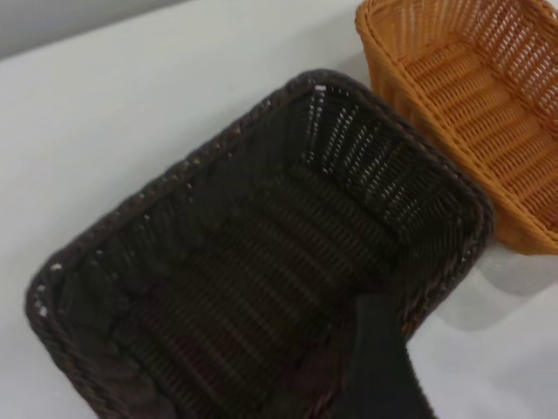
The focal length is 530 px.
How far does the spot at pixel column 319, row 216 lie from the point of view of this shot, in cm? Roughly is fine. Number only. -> 49
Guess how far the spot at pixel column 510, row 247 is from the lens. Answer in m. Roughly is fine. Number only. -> 0.51
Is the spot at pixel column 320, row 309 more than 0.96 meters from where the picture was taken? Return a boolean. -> false
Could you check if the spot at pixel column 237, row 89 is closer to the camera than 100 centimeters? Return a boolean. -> true
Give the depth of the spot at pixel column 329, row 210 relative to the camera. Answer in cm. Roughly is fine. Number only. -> 50
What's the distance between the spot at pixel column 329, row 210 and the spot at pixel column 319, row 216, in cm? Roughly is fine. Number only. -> 1
